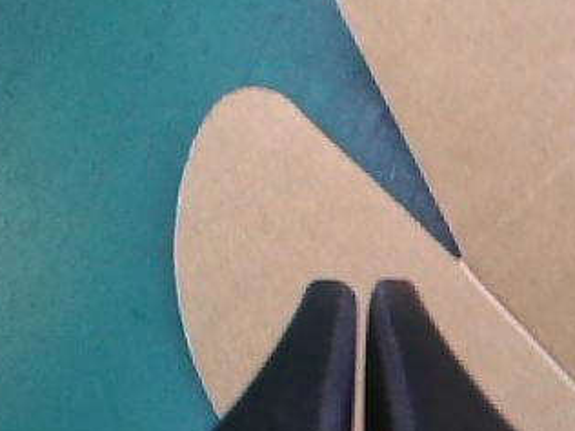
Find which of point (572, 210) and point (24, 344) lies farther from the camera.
point (24, 344)
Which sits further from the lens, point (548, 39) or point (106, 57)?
point (106, 57)
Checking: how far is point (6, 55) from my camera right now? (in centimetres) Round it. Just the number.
34
